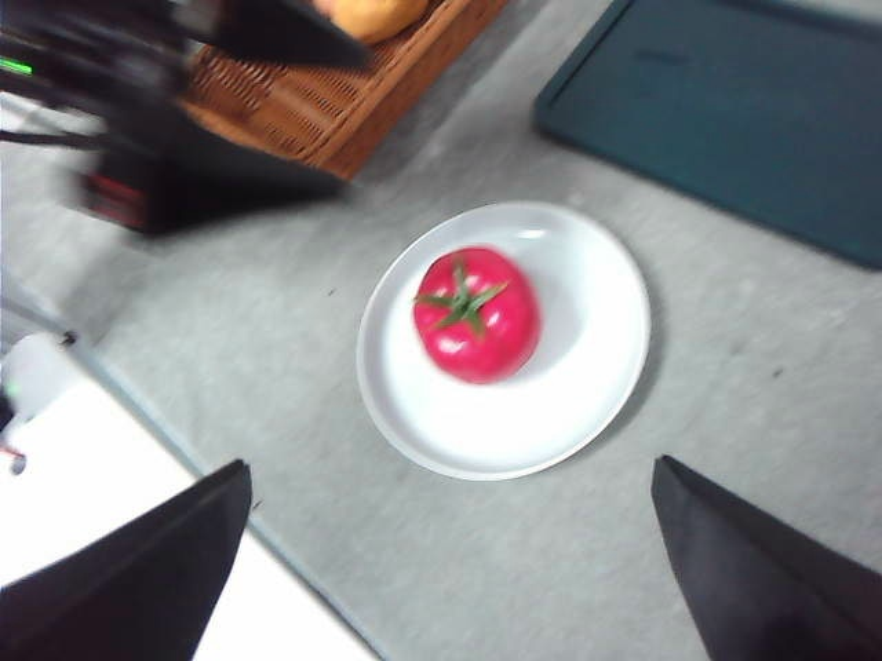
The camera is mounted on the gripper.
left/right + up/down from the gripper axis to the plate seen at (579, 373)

Aligning the claw with the plate seen at (579, 373) in the gripper's own frame takes 7.7 cm to the right and 8.9 cm down.

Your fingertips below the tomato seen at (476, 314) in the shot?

Yes.

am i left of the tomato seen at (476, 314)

Yes.

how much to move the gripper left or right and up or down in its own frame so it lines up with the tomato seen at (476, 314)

It's 1.3 cm to the right and 4.5 cm down in the gripper's frame.

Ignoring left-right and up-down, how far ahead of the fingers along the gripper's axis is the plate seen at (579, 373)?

23.5 cm along the approach axis.

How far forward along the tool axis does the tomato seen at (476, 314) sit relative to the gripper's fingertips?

21.8 cm in the pointing direction.

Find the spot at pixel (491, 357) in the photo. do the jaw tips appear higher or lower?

In the photo, the jaw tips appear lower than the spot at pixel (491, 357).

